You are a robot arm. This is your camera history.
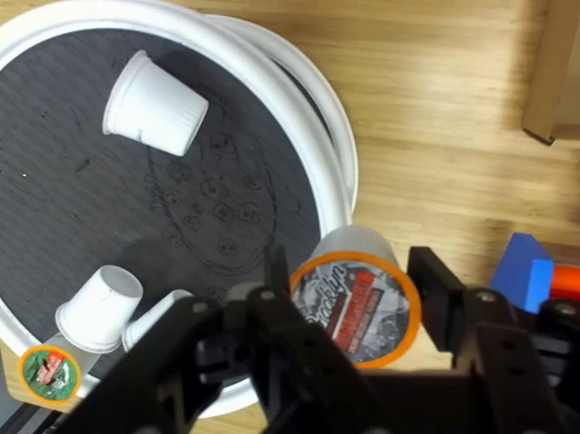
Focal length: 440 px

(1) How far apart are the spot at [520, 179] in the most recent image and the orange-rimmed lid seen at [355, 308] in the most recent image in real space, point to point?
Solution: 32.2 cm
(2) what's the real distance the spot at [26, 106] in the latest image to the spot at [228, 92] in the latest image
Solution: 13.8 cm
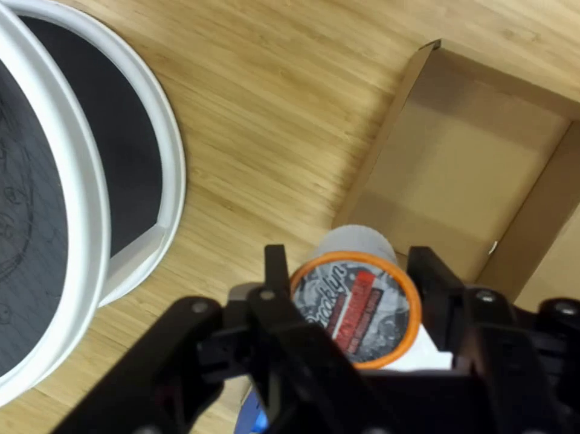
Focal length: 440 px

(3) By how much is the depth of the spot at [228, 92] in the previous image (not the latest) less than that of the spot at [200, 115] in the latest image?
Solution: 14.7 cm
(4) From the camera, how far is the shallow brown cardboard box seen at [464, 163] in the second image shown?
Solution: 39.9 cm
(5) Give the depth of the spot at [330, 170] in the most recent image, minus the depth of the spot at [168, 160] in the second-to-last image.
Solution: 12.7 cm
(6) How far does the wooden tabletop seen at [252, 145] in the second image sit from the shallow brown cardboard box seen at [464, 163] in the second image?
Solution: 19.0 cm
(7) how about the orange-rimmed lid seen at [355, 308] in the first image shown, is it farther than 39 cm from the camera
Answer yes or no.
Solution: No
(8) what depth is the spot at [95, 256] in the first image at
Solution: 31.6 cm
